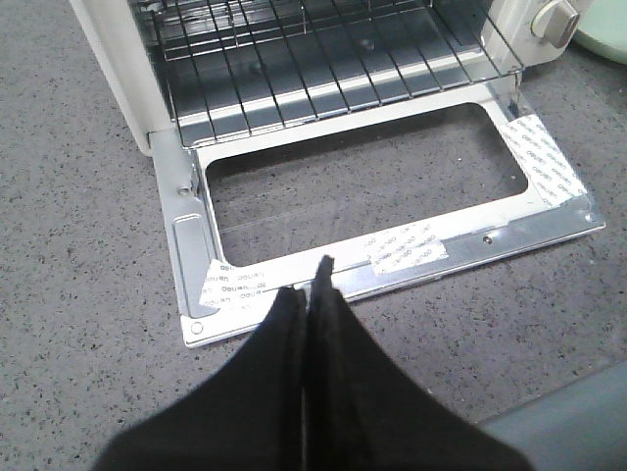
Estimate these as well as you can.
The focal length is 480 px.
**Question:** How much farther from the viewer is the surface at (x=529, y=24) than the surface at (x=138, y=357)? Measure in cm. Number only.
**Answer:** 5.7

**Question:** How much farther from the viewer is the surface at (x=450, y=88) than the surface at (x=466, y=248)? Measure in cm. Number only.
**Answer:** 6.7

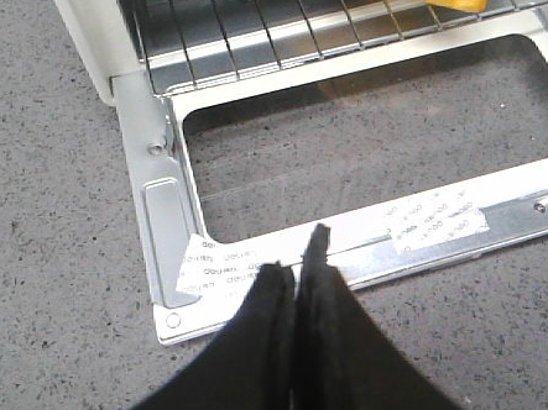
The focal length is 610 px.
**Question:** How much farther from the viewer is the surface at (x=118, y=104) than the surface at (x=348, y=348)? Measure in cm. Number only.
**Answer:** 26.4

